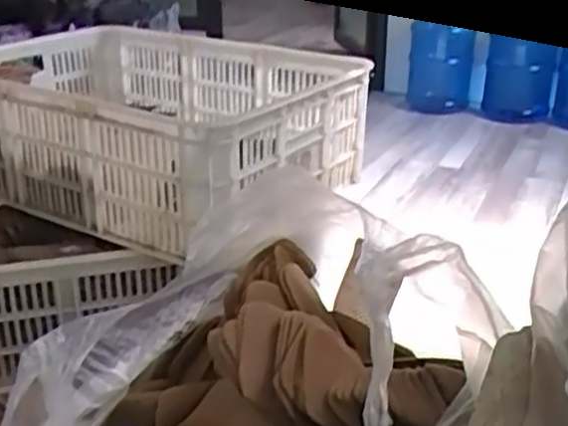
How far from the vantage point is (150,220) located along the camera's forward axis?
3.395ft

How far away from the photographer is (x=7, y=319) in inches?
42.62

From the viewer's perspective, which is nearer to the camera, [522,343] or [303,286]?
[522,343]

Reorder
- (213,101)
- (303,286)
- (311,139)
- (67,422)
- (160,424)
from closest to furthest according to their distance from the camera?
(67,422) → (160,424) → (303,286) → (311,139) → (213,101)

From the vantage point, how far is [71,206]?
44.30 inches

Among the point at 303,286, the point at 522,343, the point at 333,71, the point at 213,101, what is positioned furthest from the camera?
the point at 213,101

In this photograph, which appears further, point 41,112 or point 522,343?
point 41,112

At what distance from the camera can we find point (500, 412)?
0.49 m

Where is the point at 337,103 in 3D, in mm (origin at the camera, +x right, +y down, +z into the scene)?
(94, -193, 1312)

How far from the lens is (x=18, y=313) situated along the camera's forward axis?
3.540ft

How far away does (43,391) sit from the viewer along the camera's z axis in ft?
2.21

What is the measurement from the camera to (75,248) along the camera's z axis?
1145mm

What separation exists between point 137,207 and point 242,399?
1.327 feet

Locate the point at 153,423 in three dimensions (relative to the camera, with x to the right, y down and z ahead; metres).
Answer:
(-0.130, 0.211, 0.743)

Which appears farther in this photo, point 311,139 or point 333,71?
point 333,71

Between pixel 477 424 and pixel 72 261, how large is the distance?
750mm

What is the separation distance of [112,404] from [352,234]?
33.2cm

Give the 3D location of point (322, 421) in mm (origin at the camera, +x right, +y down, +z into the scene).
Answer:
(36, 194, 694)

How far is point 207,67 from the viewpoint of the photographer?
1502 mm

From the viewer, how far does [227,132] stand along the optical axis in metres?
0.91

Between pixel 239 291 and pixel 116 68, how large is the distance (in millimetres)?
898

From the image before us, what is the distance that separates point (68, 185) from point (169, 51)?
0.56m

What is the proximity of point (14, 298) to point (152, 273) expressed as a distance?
203mm
